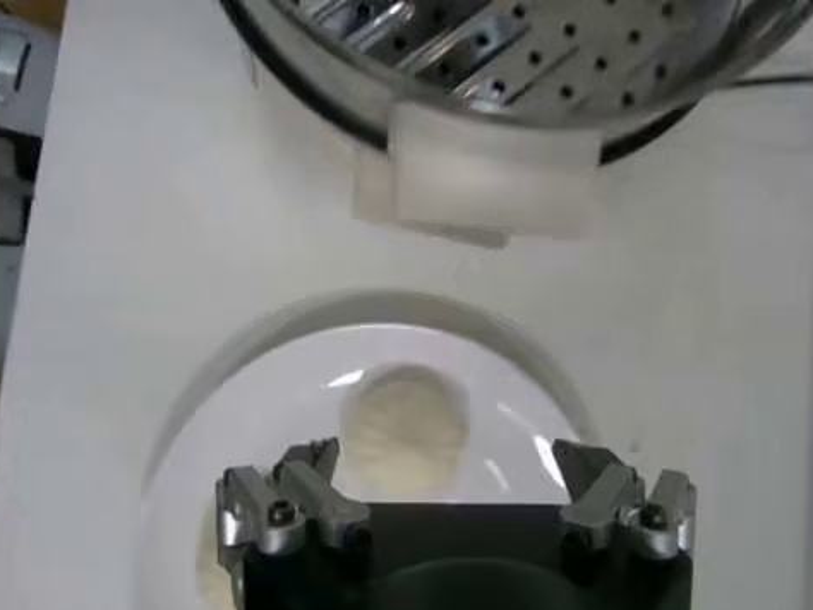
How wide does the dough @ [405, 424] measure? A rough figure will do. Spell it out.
Three inches

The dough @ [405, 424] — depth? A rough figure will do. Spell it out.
Fifteen inches

